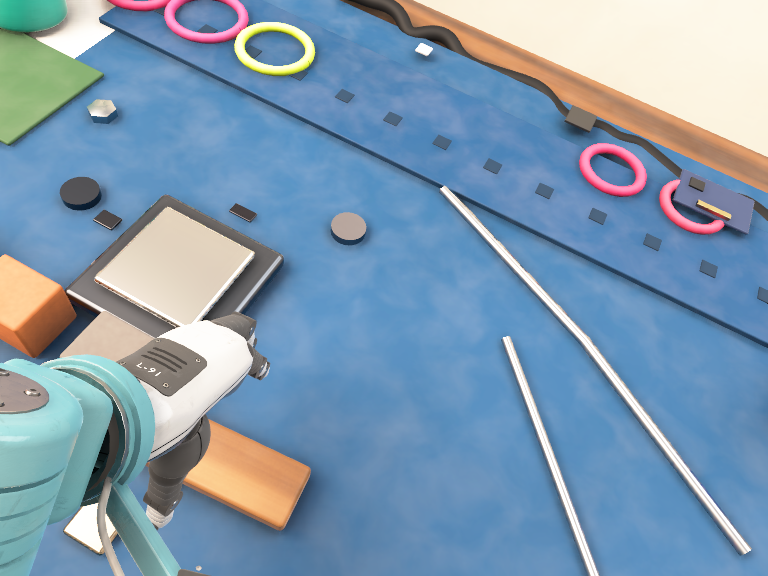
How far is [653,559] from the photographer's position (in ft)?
1.635

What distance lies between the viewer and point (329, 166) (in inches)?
26.77

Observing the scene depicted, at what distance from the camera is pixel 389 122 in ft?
2.359

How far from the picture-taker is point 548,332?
0.604 metres

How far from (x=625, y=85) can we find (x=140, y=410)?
4.888 feet

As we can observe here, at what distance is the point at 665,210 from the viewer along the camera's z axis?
704 mm

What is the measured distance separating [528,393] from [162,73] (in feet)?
1.792

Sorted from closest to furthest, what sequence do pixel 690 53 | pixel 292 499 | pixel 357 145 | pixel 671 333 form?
pixel 292 499 < pixel 671 333 < pixel 357 145 < pixel 690 53

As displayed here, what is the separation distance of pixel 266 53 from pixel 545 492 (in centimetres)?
58.8

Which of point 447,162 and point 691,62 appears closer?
point 447,162

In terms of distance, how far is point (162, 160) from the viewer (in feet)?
2.127

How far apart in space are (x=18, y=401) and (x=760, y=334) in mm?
665

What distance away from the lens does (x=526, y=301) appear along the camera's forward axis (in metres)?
0.620

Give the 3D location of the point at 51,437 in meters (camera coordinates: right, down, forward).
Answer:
(-0.105, 0.047, 0.195)

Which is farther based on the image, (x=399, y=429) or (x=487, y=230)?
(x=487, y=230)

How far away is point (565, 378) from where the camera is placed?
22.76 inches

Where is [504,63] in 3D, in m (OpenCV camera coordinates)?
(0.165, -0.307, 0.841)

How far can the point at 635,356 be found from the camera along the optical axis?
60.4 cm

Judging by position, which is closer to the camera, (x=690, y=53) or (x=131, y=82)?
(x=131, y=82)

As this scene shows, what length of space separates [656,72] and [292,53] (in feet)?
3.322

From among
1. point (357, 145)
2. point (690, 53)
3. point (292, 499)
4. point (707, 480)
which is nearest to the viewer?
point (292, 499)

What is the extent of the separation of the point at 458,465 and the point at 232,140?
420mm

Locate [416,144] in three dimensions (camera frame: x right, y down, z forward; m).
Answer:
(0.037, -0.165, 0.708)
